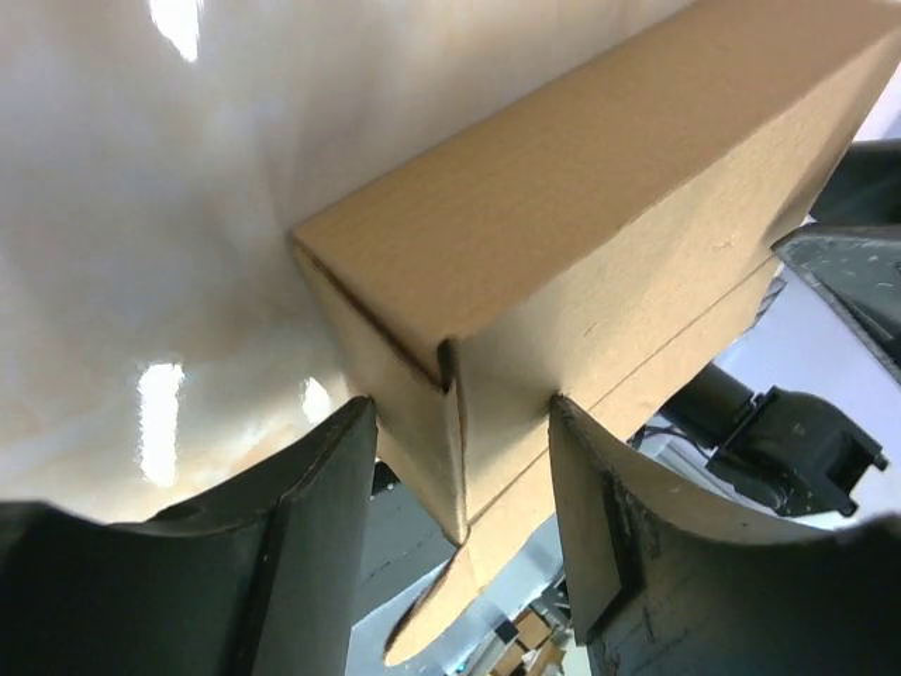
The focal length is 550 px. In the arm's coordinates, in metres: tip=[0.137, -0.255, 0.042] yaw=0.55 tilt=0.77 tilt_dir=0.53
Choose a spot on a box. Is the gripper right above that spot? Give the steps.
Box: at (537, 259)
Going straight down, the gripper lands at: (461, 409)
Offset right in the picture ≈ 0.009 m
Offset up in the picture ≈ 0.057 m
Picture right, in the arm's axes = (cos(yaw), sin(yaw)) = (cos(0.55), sin(0.55)) = (0.853, 0.523)
Picture up, in the arm's axes = (-sin(yaw), cos(yaw)) = (-0.523, 0.853)
Move = offset right · picture right + offset up · picture up = 0.009 · (0.853, 0.523) + 0.057 · (-0.523, 0.853) = (-0.022, 0.053) m
Goal = tip + move = (0.137, -0.255) + (-0.022, 0.053) = (0.115, -0.202) m
Distance to move = √((-0.022)² + 0.053²) = 0.057 m
Lined up (within 0.02 m)? 0.057 ≥ 0.02, so no
